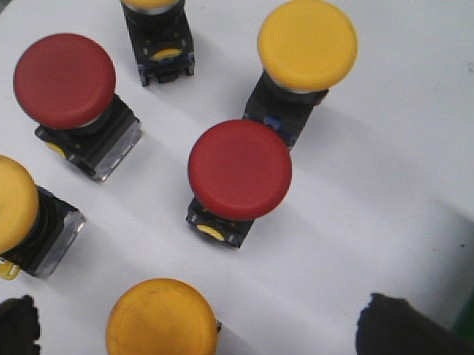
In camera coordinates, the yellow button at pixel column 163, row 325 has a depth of 16.7cm.
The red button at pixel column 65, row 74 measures 3.7cm across.
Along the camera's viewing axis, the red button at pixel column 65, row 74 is 18.5cm out.
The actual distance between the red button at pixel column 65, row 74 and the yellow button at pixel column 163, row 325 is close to 9.9cm.
